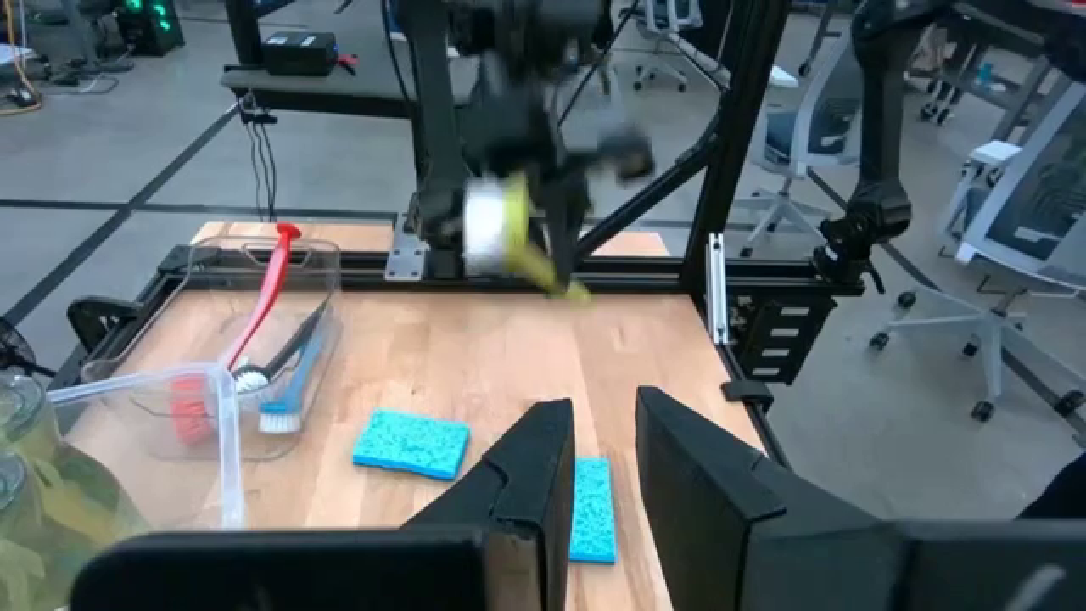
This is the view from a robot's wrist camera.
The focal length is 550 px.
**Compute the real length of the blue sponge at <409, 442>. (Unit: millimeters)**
103

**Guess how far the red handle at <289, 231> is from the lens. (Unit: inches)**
25.2

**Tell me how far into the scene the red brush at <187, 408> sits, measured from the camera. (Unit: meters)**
0.450

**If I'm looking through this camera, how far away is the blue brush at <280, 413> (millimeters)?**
551

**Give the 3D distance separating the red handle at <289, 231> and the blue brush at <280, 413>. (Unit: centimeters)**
21.8

